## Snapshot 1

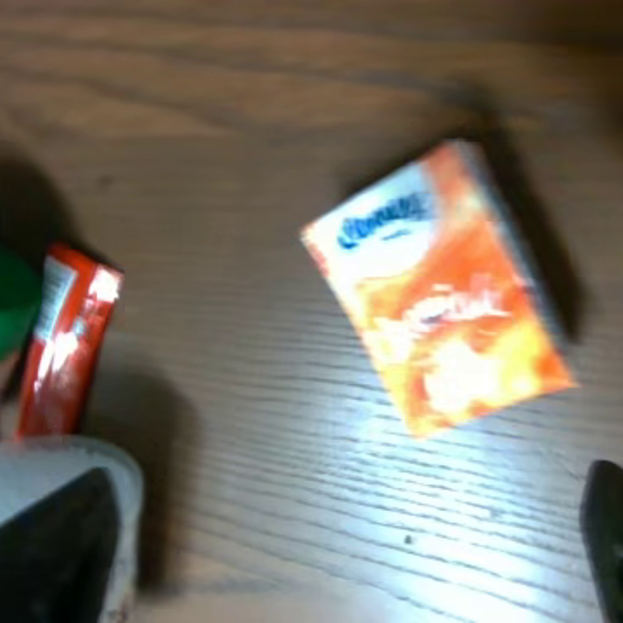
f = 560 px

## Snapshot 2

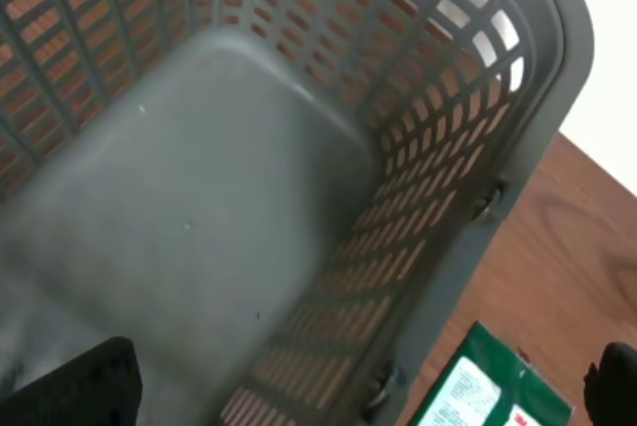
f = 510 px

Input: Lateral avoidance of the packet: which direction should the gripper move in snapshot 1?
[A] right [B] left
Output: B
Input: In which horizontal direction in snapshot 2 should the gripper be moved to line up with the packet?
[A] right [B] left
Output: A
